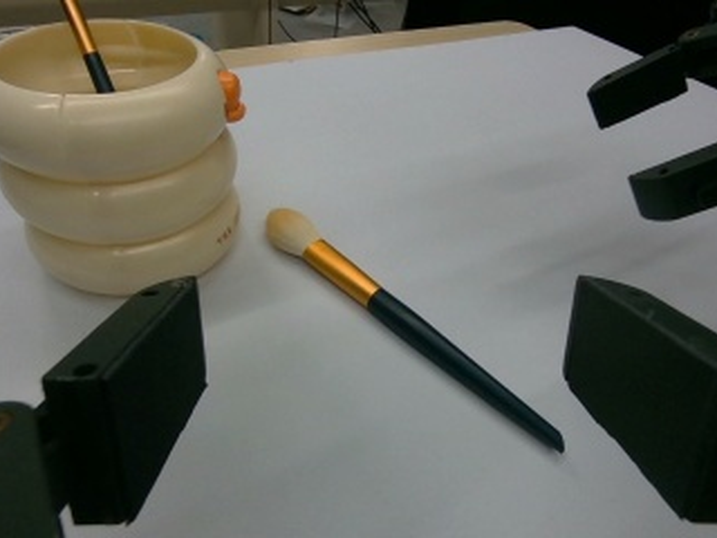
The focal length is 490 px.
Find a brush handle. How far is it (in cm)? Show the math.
Location: (402, 319)
Endpoints: (373, 298), (563, 447)
Apparent size = sqrt((563 - 373)^2 + (447 - 298)^2) = 241 px
Physical size: about 10.3 cm
Depth = focal length * physical size / apparent size = 490 * 10.3 / 241 = 20.9 cm
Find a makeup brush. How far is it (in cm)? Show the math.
Location: (292, 232)
Endpoints: (270, 217), (553, 426)
Apparent size = sqrt((553 - 270)^2 + (426 - 217)^2) = 352 px
Physical size: about 17.1 cm
Depth = focal length * physical size / apparent size = 490 * 17.1 / 352 = 23.8 cm
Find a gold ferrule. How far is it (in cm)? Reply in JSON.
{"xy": [321, 256], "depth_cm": 25.3}
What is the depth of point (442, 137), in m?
0.384
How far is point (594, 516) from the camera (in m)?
0.182
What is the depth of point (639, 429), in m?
0.080
